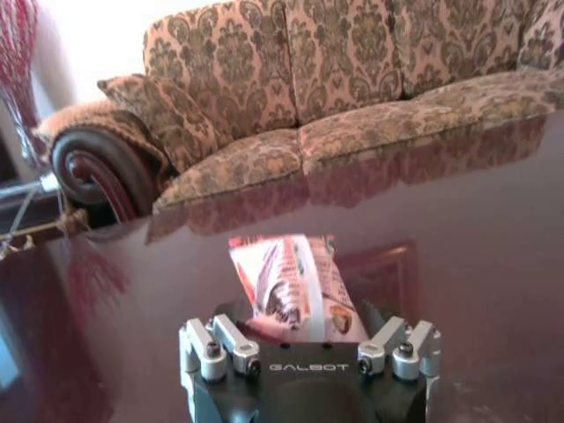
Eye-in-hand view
the surface at [41, 53] vs the surface at [496, 70] farther: The surface at [41, 53]
depth reading for the surface at [155, 33]: 1.41 m
the surface at [325, 25] depth (from camera): 1.38 m
the surface at [55, 59] or the surface at [405, 238] farther away: The surface at [55, 59]
the surface at [140, 376] depth value: 0.23 m
